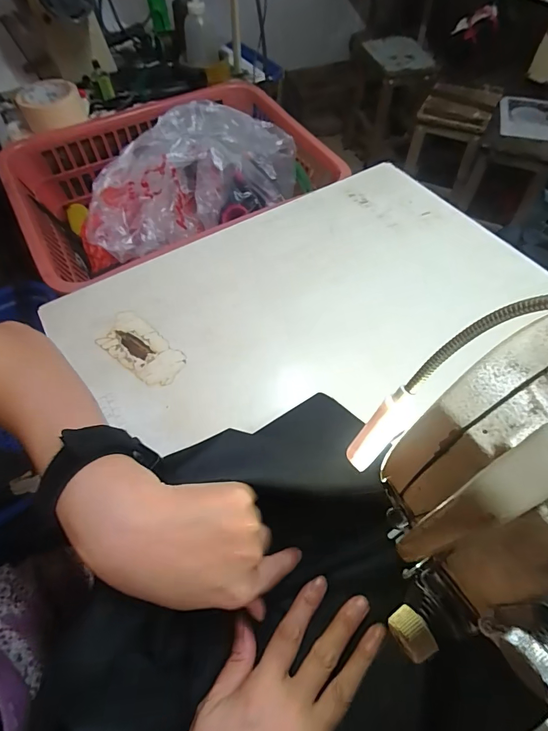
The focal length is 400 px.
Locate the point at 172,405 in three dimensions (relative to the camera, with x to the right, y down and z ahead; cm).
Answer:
(-10.0, 4.0, 39.0)

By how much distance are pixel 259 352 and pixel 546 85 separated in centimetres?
151.3

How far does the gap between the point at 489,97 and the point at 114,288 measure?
55.28 inches

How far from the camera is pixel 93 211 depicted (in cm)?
57.1

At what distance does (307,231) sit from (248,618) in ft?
1.412

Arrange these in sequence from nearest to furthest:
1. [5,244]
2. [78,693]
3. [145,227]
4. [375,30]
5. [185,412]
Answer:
[78,693] → [185,412] → [145,227] → [5,244] → [375,30]

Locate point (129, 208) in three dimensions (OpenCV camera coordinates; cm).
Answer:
(-21.2, -23.0, 58.2)

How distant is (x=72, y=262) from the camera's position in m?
0.606

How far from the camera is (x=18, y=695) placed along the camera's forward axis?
34.4 centimetres

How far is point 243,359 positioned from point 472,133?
126.3cm

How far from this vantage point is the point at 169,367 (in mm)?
415

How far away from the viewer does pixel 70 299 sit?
0.485 m

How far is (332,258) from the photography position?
0.495 meters

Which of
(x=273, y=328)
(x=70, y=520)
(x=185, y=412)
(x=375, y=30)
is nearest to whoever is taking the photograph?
(x=70, y=520)

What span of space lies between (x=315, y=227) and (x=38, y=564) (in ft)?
1.810

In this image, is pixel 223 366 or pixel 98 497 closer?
pixel 98 497

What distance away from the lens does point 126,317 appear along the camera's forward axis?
45.4cm

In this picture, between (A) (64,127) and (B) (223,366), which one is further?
(A) (64,127)

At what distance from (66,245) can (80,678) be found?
57.8 cm

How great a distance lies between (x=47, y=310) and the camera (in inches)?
18.44

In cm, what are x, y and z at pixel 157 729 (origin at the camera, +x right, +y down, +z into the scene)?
(-7.3, 22.8, 24.8)

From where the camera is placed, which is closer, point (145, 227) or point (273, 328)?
point (273, 328)

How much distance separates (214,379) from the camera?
0.407 meters
